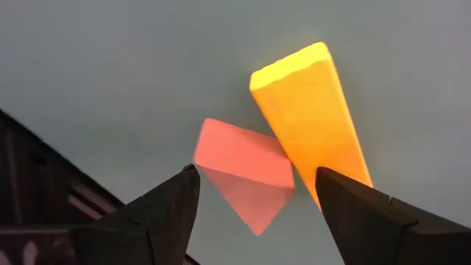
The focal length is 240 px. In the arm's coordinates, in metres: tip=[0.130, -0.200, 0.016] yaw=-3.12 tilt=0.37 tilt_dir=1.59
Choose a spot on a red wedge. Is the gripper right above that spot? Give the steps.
Red wedge: pixel (246, 173)
Where the gripper would land: (259, 176)
Error right in the image ≈ -0.006 m
Error up in the image ≈ 0.011 m
Image right, in the arm's axes = (cos(yaw), sin(yaw)) = (cos(-3.12), sin(-3.12)) = (-1.000, -0.022)
Image up, in the arm's axes = (-sin(yaw), cos(yaw)) = (0.022, -1.000)
Move = error right * image right + error up * image up = -0.006 * (-1.000, -0.022) + 0.011 * (0.022, -1.000) = (0.006, -0.011) m
Target = tip + move = (0.130, -0.200) + (0.006, -0.011) = (0.136, -0.211) m
Length of the move = sqrt(0.006^2 + (-0.011)^2) = 0.013 m
Lined up (within 0.02 m)? 0.013 < 0.02, so yes
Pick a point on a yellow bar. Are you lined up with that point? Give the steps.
Yellow bar: pixel (313, 117)
Where the gripper would land: (259, 176)
Error right in the image ≈ 0.020 m
Error up in the image ≈ 0.032 m
Image right, in the arm's axes = (cos(yaw), sin(yaw)) = (cos(-3.12), sin(-3.12)) = (-1.000, -0.022)
Image up, in the arm's axes = (-sin(yaw), cos(yaw)) = (0.022, -1.000)
Move = error right * image right + error up * image up = 0.020 * (-1.000, -0.022) + 0.032 * (0.022, -1.000) = (-0.019, -0.032) m
Target = tip + move = (0.130, -0.200) + (-0.019, -0.032) = (0.111, -0.232) m
Length of the move = sqrt((-0.019)^2 + (-0.032)^2) = 0.037 m
Lined up (within 0.02 m)? 0.037 >= 0.02, so no
